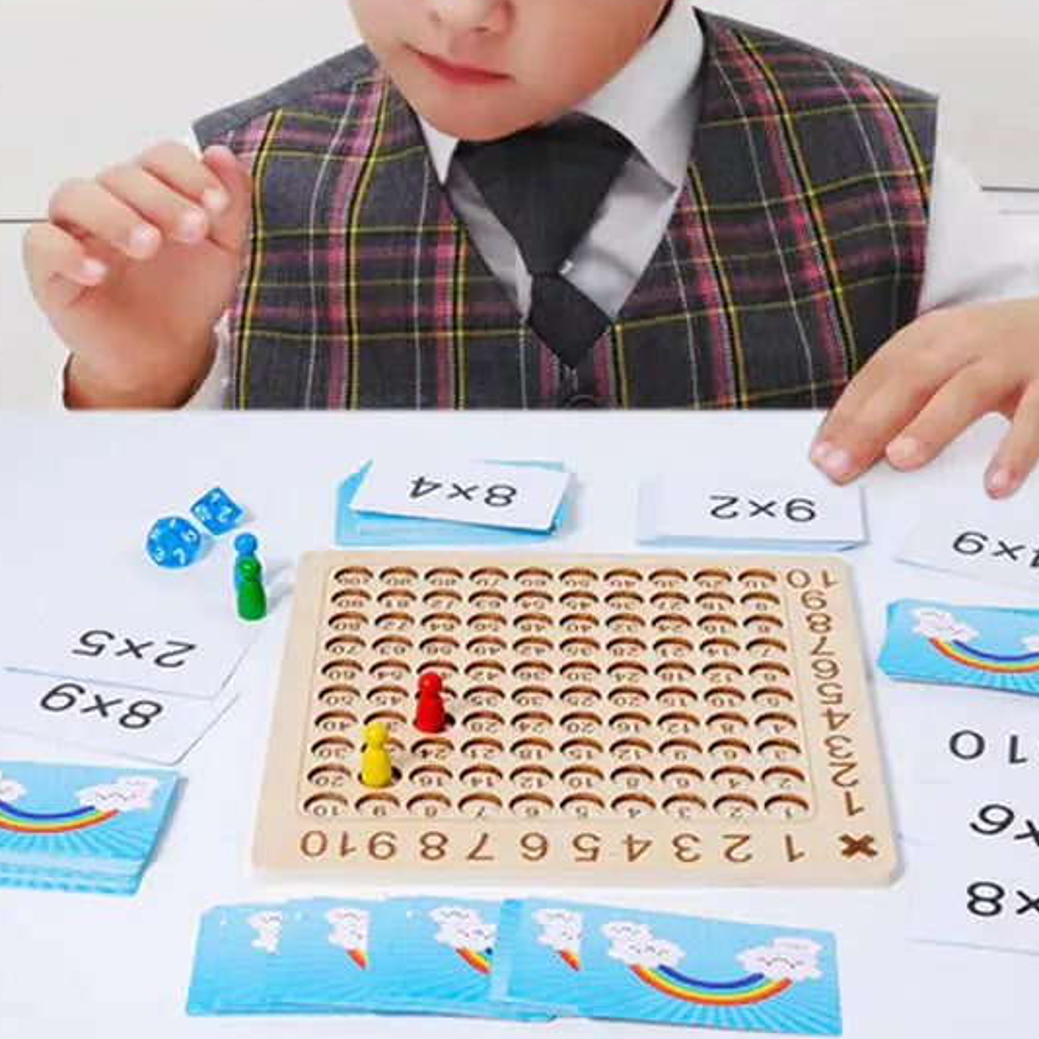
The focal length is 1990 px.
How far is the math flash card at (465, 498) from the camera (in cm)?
65.7
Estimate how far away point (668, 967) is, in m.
0.43
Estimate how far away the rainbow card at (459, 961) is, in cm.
43.3
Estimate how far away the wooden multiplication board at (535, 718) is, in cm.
52.1
